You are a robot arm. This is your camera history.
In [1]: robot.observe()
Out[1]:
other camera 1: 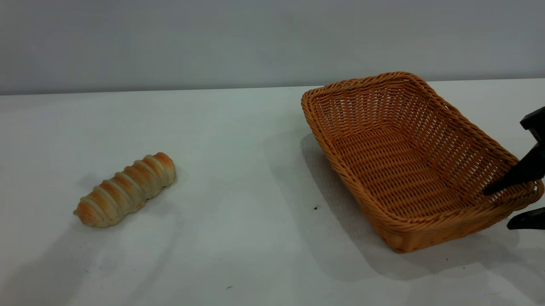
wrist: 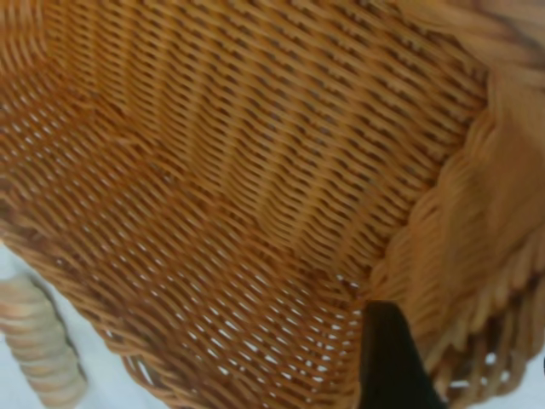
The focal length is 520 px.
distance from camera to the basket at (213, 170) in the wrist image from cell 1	26.3 cm
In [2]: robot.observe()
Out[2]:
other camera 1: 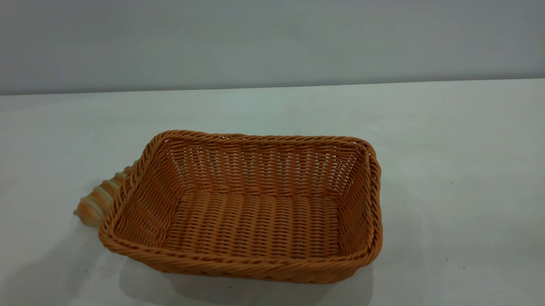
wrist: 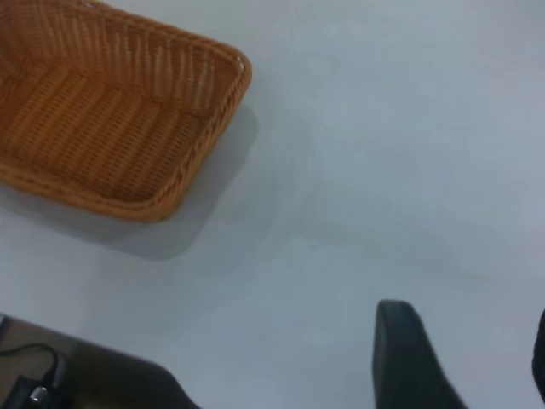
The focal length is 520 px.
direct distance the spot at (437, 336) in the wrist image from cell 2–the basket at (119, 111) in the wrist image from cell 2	38.0 cm
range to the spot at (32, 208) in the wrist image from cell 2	50.9 cm
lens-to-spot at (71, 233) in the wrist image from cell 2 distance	49.8 cm
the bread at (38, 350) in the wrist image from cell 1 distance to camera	47.4 cm
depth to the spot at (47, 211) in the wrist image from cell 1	25.5 cm
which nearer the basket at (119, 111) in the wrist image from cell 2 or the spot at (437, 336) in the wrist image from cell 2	the spot at (437, 336) in the wrist image from cell 2
